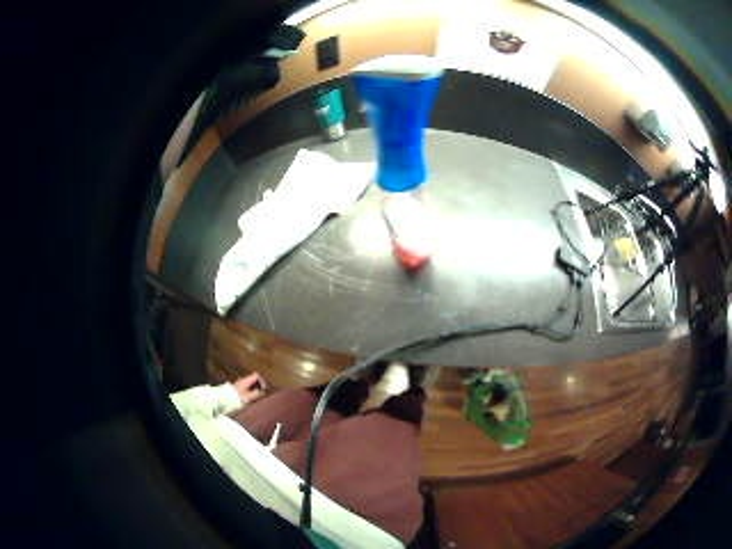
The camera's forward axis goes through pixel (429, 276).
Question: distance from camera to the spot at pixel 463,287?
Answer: About 29.0 cm

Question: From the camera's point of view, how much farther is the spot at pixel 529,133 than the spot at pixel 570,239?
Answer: About 6.4 cm

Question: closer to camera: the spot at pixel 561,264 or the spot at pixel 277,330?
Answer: The spot at pixel 277,330

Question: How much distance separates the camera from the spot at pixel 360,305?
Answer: About 27.1 cm

